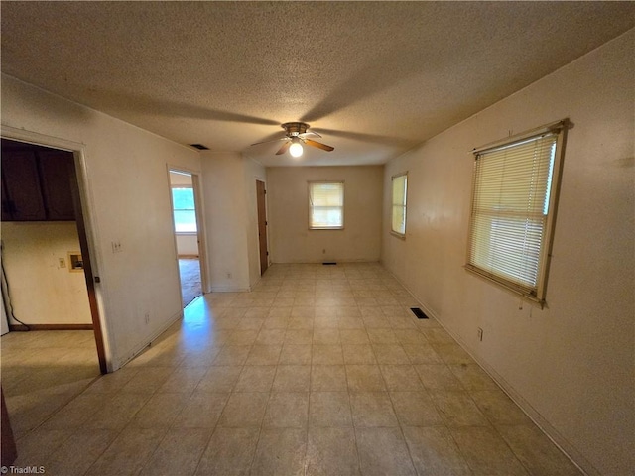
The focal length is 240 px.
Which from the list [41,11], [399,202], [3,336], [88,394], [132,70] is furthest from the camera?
[399,202]

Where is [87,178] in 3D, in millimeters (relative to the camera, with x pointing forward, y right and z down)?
(1996, -1890, -494)

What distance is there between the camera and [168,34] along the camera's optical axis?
1128mm

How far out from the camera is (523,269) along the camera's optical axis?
1775mm

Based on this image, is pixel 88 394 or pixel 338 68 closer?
pixel 338 68

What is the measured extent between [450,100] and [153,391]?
339cm

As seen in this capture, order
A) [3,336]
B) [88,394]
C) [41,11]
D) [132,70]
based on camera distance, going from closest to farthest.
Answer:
[41,11] → [132,70] → [88,394] → [3,336]

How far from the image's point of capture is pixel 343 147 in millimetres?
3598

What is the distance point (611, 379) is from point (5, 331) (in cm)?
542

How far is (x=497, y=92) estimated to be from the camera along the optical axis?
182 cm

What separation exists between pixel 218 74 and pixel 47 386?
287cm

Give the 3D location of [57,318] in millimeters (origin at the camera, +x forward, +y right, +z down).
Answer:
(2936, -3151, 978)

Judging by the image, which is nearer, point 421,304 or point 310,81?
point 310,81

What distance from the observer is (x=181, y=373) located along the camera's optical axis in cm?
221

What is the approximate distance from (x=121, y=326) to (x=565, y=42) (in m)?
3.77

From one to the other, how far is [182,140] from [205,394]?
9.42 feet

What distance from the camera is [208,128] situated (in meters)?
2.59

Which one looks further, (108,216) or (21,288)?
(21,288)

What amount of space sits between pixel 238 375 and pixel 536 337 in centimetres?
234

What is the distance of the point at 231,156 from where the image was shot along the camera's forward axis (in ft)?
12.7

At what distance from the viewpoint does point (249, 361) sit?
7.76ft

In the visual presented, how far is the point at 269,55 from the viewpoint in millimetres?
1301

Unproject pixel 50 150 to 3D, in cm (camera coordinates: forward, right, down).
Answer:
(241, -266, -87)
